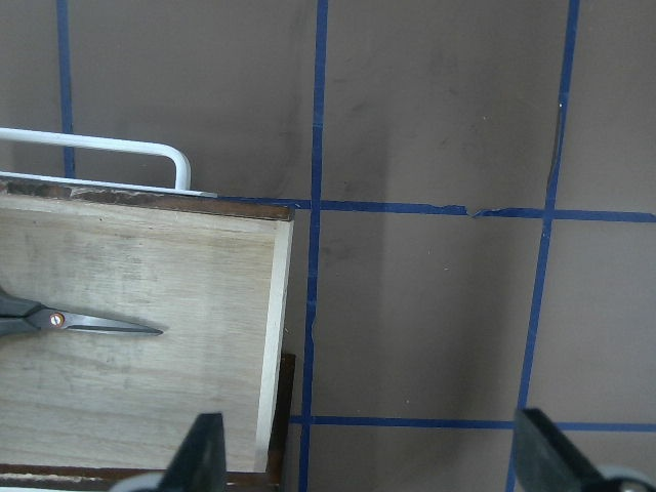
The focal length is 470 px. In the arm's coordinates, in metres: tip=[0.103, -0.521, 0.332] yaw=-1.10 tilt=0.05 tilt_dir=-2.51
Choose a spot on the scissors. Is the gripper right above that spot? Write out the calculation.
Scissors: pixel (22, 315)
Where the gripper would land: (339, 257)
Gap right in the image ≈ -0.244 m
Gap up in the image ≈ -0.017 m
Image right, in the arm's axes = (cos(yaw), sin(yaw)) = (cos(-1.10), sin(-1.10)) = (0.454, -0.891)
Image up, in the arm's axes = (-sin(yaw), cos(yaw)) = (0.891, 0.454)
Move = gap right · image right + gap up · image up = -0.244 · (0.454, -0.891) + (-0.017) · (0.891, 0.454) = (-0.126, 0.210) m
New position = tip + move = (0.103, -0.521) + (-0.126, 0.210) = (-0.023, -0.311) m
Length of the move = √((-0.126)² + 0.210²) = 0.245 m
Lined up (within 0.02 m)? 0.245 ≥ 0.02, so no
